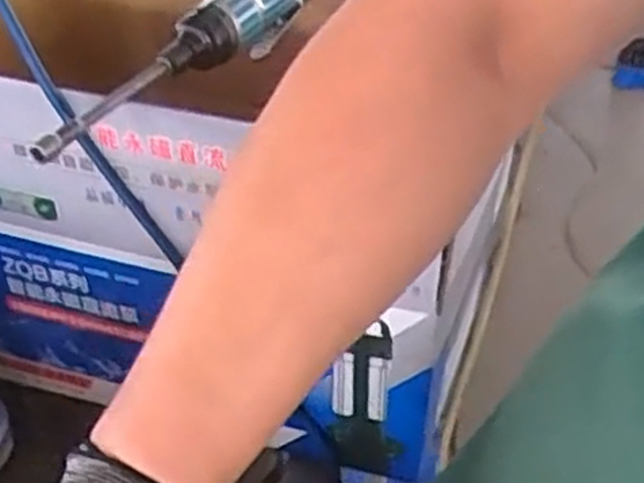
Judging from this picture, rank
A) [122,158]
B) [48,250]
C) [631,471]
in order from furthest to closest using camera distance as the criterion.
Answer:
[48,250]
[122,158]
[631,471]

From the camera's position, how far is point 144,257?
633 mm

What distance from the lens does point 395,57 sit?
347mm

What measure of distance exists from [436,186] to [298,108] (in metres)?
0.062

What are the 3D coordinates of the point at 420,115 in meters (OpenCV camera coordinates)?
(0.038, -0.048, 0.345)

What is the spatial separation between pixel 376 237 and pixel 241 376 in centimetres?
7.7

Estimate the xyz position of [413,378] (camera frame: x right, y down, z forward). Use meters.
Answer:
(0.064, 0.096, 0.620)

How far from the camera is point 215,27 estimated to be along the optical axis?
623 mm

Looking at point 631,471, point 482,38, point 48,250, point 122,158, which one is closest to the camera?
point 631,471

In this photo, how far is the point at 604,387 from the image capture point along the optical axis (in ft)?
0.938

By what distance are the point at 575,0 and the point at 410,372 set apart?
1.112 ft

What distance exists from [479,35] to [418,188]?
62 mm

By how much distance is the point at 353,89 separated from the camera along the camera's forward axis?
346 millimetres

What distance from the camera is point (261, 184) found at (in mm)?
346

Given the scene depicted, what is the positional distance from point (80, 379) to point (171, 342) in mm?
400

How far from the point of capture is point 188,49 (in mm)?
616

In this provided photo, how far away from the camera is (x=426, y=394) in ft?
2.079

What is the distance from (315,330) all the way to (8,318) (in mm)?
450

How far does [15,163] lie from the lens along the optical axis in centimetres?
62.3

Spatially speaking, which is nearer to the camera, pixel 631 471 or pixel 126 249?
pixel 631 471

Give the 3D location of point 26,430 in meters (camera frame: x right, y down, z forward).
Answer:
(-0.242, 0.155, 0.722)

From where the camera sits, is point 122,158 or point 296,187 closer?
point 296,187

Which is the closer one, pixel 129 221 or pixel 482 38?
pixel 482 38
